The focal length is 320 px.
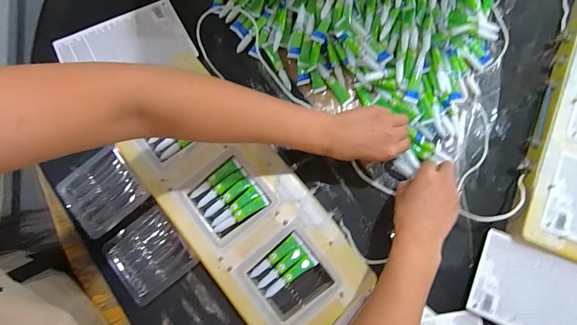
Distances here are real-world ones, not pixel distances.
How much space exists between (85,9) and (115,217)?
35.8cm

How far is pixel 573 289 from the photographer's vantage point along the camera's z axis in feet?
1.405

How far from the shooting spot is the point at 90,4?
0.545 m

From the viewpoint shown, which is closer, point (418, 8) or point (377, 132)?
point (377, 132)

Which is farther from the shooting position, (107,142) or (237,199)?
(237,199)

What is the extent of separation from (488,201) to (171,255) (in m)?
0.469

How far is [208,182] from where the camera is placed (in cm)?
45.2

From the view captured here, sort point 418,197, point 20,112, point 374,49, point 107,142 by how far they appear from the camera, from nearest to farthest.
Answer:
point 20,112, point 107,142, point 418,197, point 374,49

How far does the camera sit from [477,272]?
446 mm

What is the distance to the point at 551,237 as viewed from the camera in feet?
1.409

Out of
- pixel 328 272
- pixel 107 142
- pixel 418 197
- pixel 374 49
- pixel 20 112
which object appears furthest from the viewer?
pixel 374 49

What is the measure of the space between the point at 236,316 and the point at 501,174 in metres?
0.440

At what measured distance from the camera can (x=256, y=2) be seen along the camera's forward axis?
51.1 cm

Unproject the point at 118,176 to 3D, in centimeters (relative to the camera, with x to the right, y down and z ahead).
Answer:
(-25.1, 2.1, 47.3)

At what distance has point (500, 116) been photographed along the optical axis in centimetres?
49.4

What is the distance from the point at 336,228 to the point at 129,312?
320 mm

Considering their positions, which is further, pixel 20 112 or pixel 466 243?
pixel 466 243

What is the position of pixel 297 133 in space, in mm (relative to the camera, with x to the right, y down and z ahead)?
(10, -34, 370)

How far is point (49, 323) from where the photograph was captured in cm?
25.0

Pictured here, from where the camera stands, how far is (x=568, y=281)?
1.411 ft

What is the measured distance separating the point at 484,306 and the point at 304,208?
10.88 inches

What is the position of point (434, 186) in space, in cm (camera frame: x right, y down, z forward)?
(17.2, 2.9, 37.7)

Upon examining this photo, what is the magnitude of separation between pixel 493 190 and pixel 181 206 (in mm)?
454
